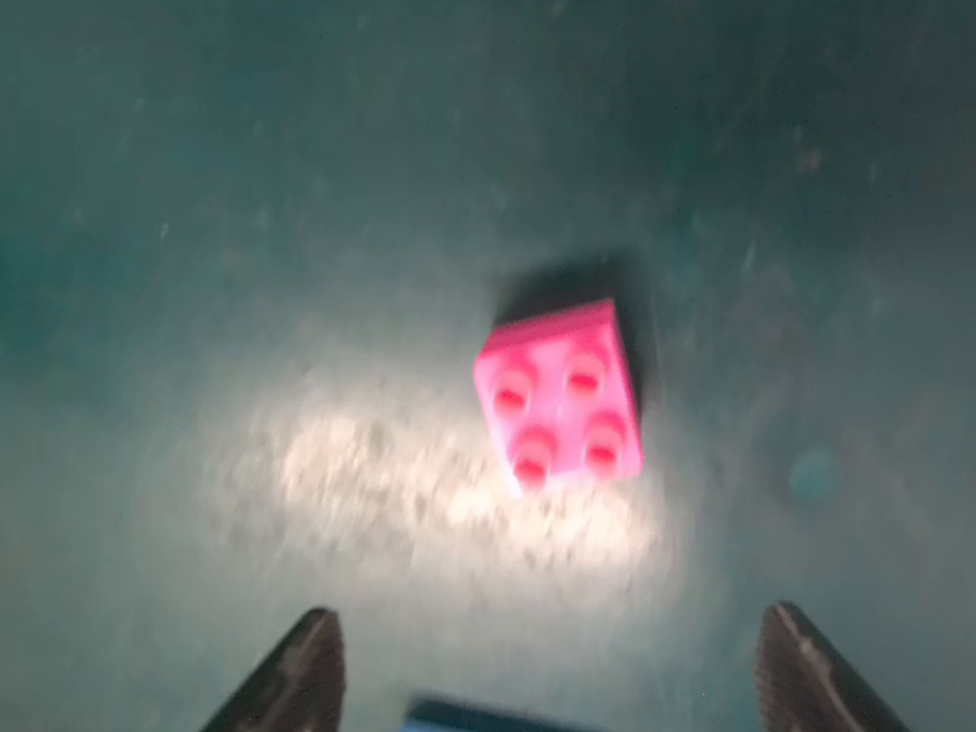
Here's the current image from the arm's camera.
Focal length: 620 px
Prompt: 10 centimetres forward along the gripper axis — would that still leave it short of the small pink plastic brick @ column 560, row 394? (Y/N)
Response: N.

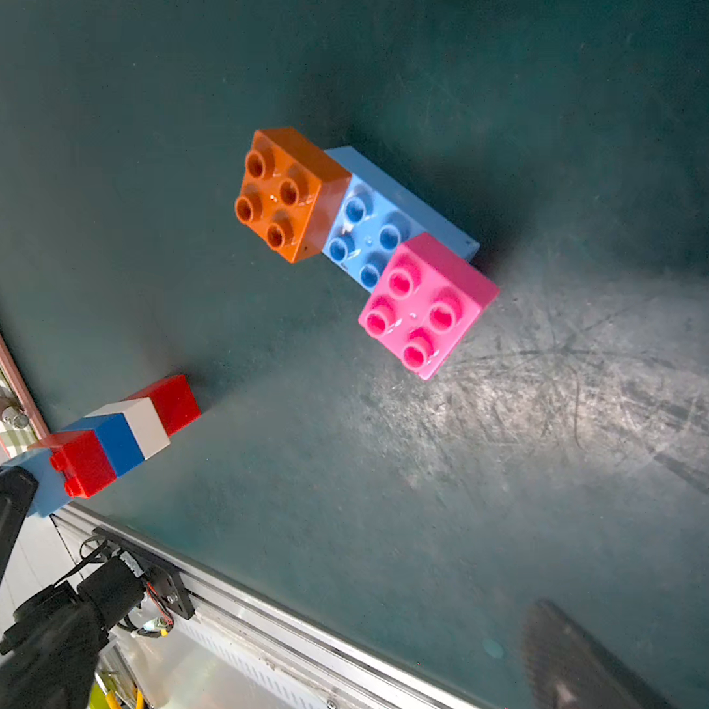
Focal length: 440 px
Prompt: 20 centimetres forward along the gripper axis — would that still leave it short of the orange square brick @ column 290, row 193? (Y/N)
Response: N.

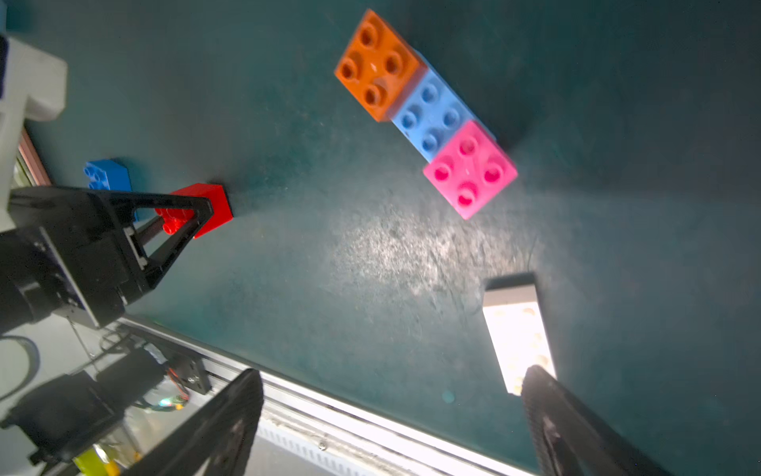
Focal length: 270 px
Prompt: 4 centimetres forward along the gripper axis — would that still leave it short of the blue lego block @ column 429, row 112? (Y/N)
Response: Y.

